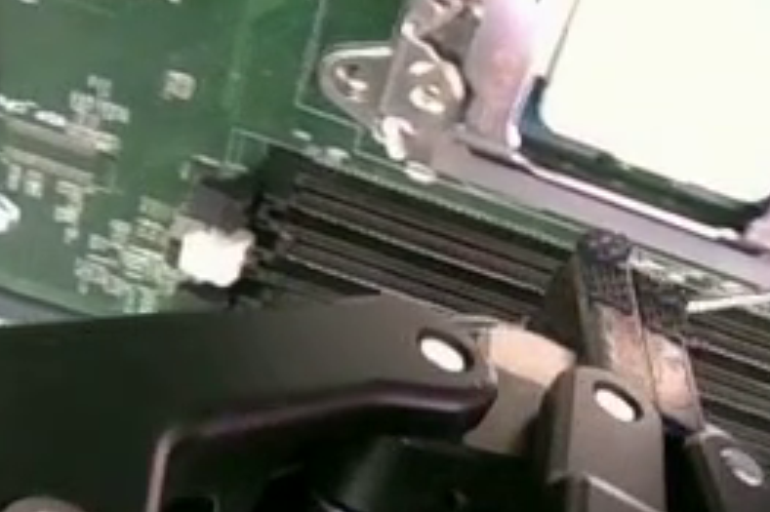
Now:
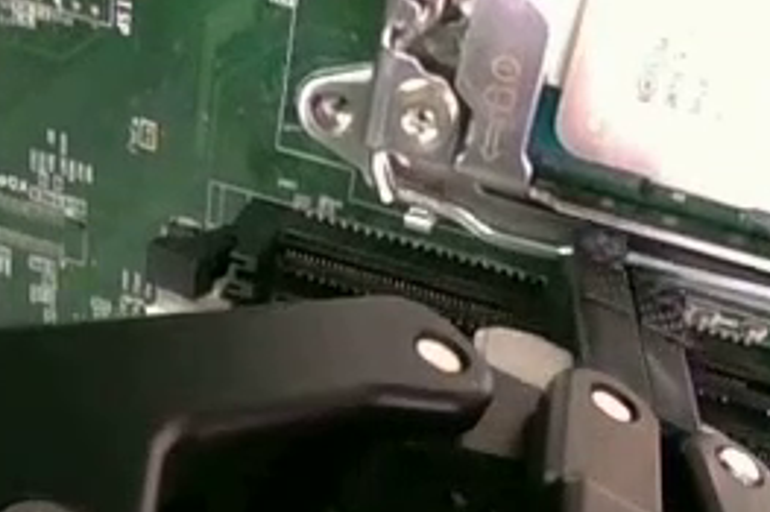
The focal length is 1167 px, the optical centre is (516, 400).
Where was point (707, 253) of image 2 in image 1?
[647, 214]
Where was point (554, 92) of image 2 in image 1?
[542, 81]
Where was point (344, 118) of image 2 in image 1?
[357, 85]
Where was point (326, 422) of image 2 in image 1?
on the gripper
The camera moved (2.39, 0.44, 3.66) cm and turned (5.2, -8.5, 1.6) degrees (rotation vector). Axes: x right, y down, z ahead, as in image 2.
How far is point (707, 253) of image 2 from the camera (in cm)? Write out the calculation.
Match in image 1: (647, 214)
Lens distortion: small
Corrected for the turn = (647, 214) rotated by (-5.2, 8.5, -1.6) degrees = (820, 312)
Disparity in x = 820 - 707 = 113 px
Pixels from centre = 820 - 516 = 304 px
Depth = (focal length × move right - pixels from centre × move ahead) / disparity = (1167 × 2.39 - 304 × 3.66) / 113 = (2789.13 - 1112.64) / 113 = 1676.49 / 113 = 14.8 cm
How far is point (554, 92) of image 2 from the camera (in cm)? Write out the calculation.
Match in image 1: (542, 81)
Lens distortion: small
Corrected for the turn = (542, 81) rotated by (-5.2, 8.5, -1.6) degrees = (707, 186)
Disparity in x = 707 - 554 = 153 px
Pixels from centre = 707 - 516 = 191 px
Depth = (focal length × move right - pixels from centre × move ahead) / disparity = (1167 × 2.39 - 191 × 3.66) / 153 = (2789.13 - 699.06) / 153 = 2090.07 / 153 = 13.7 cm
